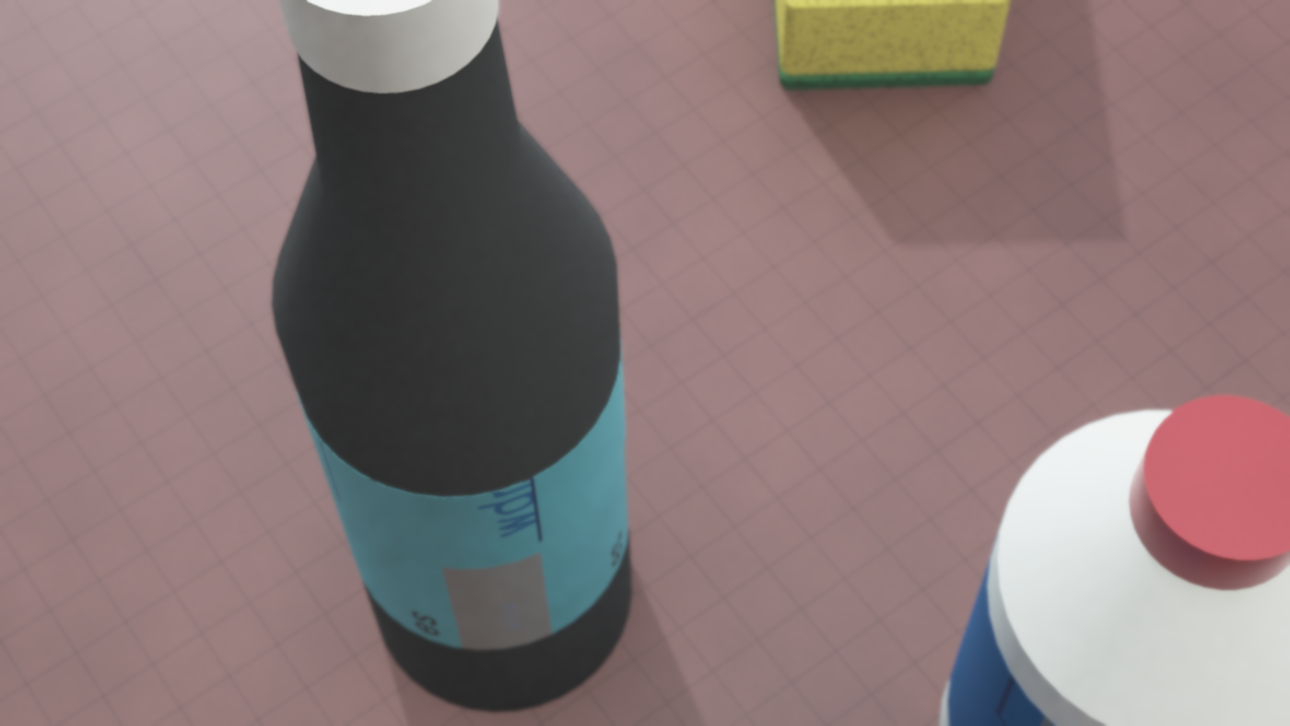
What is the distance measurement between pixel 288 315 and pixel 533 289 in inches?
1.74

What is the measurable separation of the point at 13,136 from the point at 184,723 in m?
0.172

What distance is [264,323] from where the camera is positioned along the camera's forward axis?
20.11 inches

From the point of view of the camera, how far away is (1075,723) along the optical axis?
369mm

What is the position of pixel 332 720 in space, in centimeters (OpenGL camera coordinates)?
(-7.0, -8.0, -46.1)

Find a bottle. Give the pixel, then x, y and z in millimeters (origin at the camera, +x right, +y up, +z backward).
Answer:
(456, 355), at (-30, 1, -329)

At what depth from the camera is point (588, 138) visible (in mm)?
536

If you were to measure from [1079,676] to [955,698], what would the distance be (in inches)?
2.87

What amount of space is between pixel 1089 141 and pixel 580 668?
0.197 m

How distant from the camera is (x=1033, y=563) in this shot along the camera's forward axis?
0.369 metres

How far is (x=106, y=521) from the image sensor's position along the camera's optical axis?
485mm

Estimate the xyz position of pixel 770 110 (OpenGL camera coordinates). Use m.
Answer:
(0.033, 0.067, -0.540)

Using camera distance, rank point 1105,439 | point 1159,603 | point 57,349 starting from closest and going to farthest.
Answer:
point 1159,603
point 1105,439
point 57,349

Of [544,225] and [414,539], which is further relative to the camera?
[414,539]

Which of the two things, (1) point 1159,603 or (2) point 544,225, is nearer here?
(2) point 544,225

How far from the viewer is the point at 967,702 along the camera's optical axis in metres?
0.419

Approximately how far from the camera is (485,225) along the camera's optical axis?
315mm

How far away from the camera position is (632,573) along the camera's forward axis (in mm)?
477
